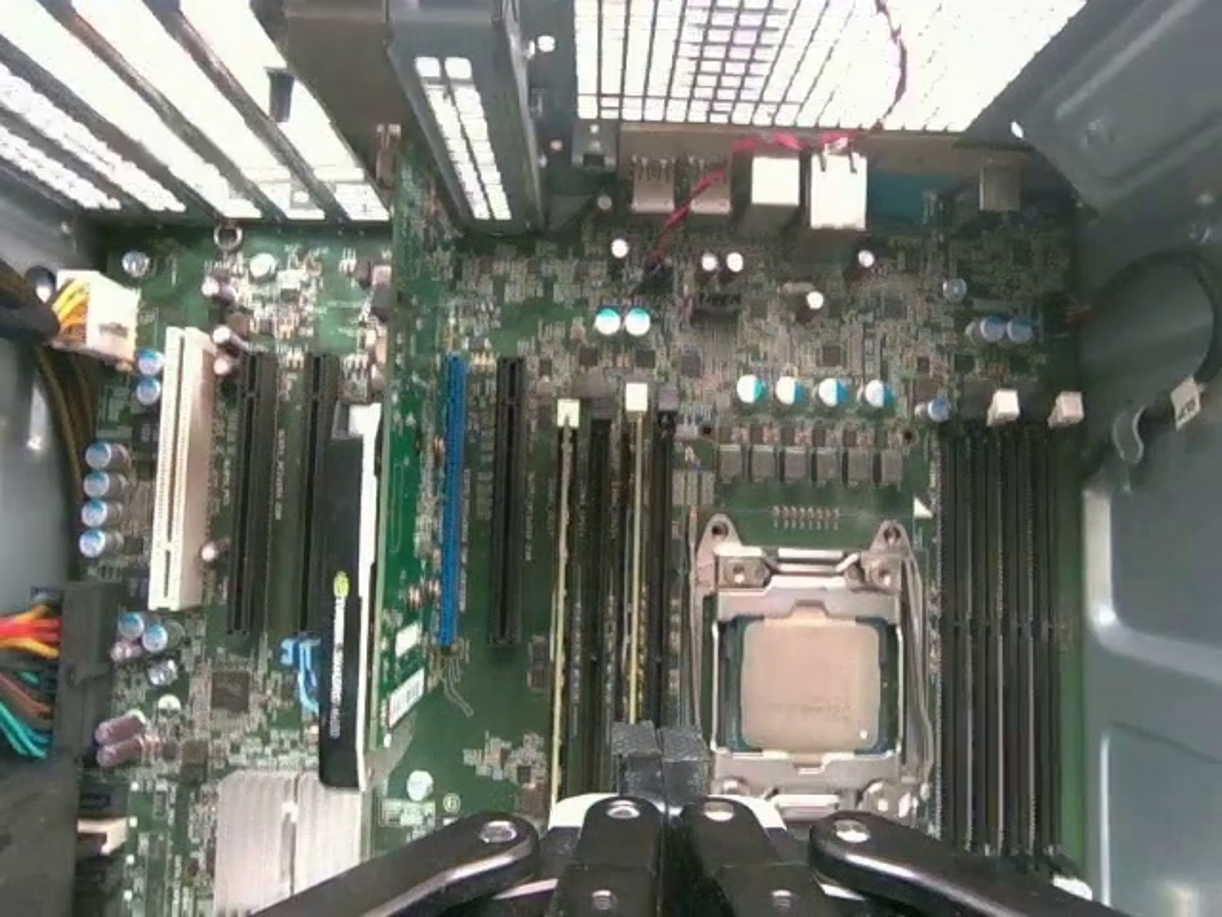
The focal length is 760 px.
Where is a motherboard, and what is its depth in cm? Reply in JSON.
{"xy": [531, 495], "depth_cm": 24.3}
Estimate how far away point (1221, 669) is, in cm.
19.5
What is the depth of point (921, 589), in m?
0.242
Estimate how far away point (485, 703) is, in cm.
24.0
